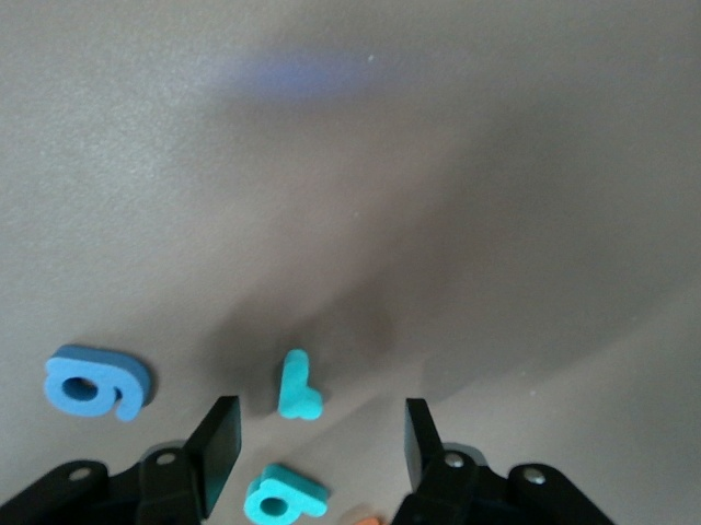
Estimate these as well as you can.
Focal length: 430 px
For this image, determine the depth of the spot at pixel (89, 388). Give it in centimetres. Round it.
15cm

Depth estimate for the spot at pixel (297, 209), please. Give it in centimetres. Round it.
14cm

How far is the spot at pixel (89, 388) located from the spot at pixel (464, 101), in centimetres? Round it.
17cm

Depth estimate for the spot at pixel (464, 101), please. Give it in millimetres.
137mm

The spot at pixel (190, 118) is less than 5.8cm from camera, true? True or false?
false

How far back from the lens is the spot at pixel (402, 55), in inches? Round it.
5in

